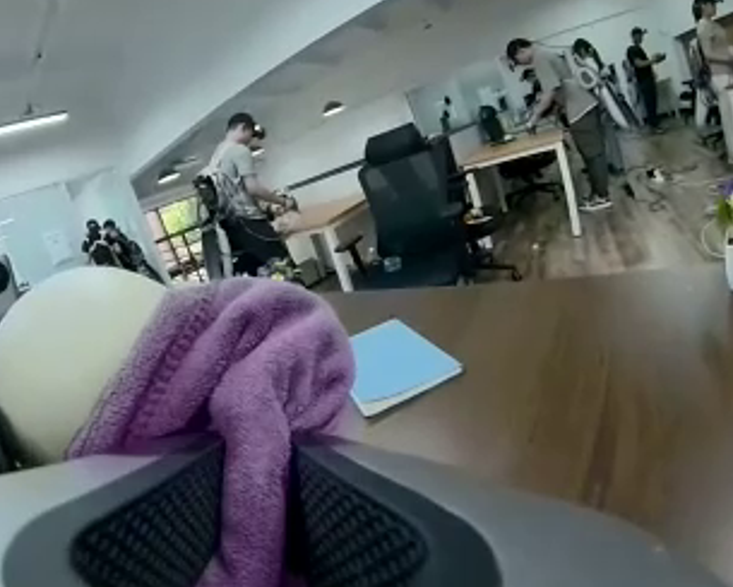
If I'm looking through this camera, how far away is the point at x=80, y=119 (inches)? 156.1 in.
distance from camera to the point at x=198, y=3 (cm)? 279.7 cm.
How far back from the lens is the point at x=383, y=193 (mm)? 2069 mm.
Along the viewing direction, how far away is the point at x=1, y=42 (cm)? 192.7 cm.
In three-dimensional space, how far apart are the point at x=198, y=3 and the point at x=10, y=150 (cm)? 334.2 cm.
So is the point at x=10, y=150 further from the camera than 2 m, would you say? Yes.
